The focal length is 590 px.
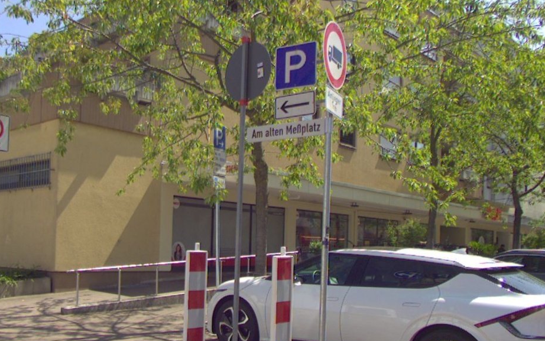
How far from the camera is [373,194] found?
2236 cm

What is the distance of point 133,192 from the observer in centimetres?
1600

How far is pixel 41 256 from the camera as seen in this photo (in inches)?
560

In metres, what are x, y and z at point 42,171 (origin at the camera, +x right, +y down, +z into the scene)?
(-5.95, -0.03, 14.56)

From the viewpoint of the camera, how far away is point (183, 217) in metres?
17.8

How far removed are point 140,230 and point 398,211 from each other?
15.2 metres

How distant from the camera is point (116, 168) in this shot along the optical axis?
15.6 metres

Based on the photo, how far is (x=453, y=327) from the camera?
6.47 metres

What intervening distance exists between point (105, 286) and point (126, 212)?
81.1 inches

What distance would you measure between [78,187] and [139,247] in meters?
2.57

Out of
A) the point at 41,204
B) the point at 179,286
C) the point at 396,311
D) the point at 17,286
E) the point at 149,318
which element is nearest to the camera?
the point at 396,311

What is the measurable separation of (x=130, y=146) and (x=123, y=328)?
7416 mm

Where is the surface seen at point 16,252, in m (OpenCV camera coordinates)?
(-6.91, 2.09, 14.97)

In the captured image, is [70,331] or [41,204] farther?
[41,204]

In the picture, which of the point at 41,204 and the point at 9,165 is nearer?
the point at 41,204

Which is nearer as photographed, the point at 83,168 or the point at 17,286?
the point at 17,286

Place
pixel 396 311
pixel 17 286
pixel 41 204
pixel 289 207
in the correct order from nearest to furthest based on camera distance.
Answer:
pixel 396 311
pixel 17 286
pixel 41 204
pixel 289 207

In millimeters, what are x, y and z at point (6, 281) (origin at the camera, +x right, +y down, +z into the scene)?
(-6212, 2464, 12840)

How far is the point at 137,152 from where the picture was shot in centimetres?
1620

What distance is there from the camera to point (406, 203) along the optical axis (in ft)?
79.9

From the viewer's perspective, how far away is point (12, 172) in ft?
51.9

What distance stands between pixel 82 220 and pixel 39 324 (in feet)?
17.4

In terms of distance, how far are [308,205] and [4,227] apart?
1141 centimetres
